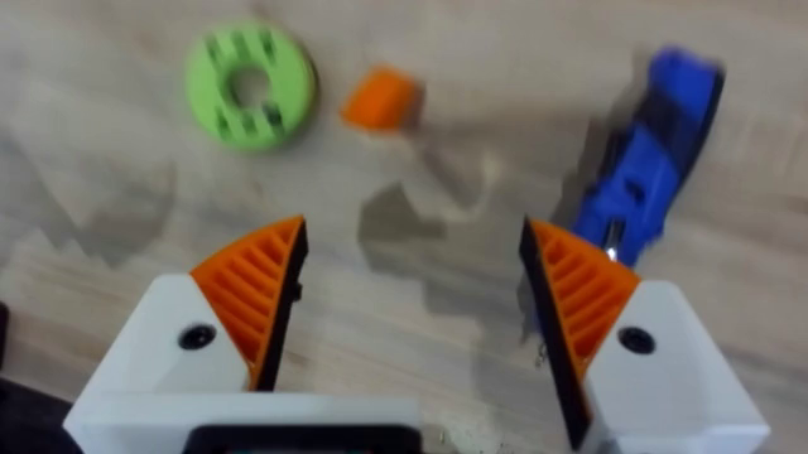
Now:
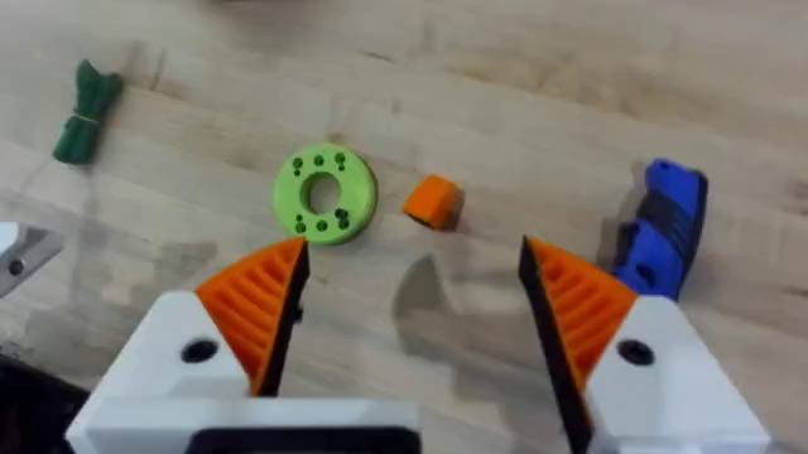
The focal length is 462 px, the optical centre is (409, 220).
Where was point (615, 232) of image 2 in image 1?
[604, 139]
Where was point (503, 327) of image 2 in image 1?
[470, 244]
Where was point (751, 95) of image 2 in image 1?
out of view
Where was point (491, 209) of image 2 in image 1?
[460, 110]
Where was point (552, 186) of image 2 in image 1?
[534, 79]
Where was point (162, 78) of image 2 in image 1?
out of view
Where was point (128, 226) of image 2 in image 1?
[34, 131]
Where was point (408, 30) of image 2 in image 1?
out of view
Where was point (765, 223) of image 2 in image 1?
[780, 126]
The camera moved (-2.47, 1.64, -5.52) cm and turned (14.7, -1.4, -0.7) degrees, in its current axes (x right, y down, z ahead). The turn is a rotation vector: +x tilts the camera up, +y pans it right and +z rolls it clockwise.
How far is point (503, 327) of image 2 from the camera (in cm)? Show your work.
Match in image 1: (470, 244)
Lens distortion: small
Without the rotation = (470, 244) rotated by (-14.7, 1.4, 0.7) degrees = (484, 368)
Shift in y = 368 - 327 = 41 px
Pixels from centre = 368 - 220 = 148 px
Depth = (focal length * move down - pixels from centre * move ahead) / shift = (462 * 1.64 - 148 * (-5.52)) / 41 = (757.68 - (-816.96)) / 41 = 1574.64 / 41 = 38.4 cm
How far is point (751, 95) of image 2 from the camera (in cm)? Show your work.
Match in image 1: out of view, so can't triangulate
Estimated depth: about 37.4 cm
